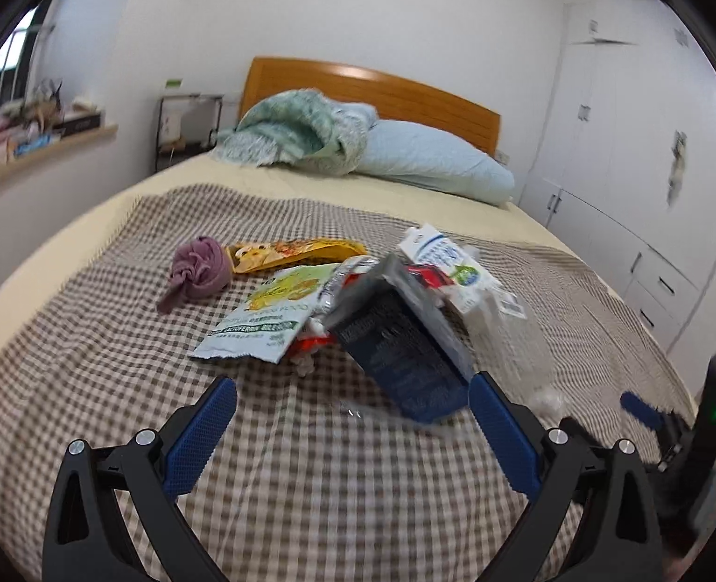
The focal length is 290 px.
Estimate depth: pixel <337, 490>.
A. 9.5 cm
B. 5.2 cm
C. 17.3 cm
C
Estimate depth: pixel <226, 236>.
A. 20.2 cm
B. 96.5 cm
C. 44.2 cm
C
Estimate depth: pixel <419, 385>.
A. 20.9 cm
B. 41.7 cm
A
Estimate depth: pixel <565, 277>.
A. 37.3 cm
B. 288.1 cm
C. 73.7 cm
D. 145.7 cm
C
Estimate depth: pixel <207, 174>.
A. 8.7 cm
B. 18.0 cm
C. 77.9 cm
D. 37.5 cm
C
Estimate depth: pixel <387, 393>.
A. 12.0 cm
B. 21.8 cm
B
